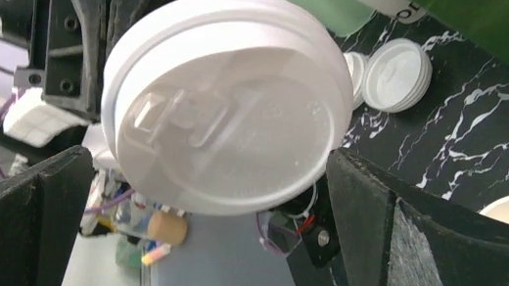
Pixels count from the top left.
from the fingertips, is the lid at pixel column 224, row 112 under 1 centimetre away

No

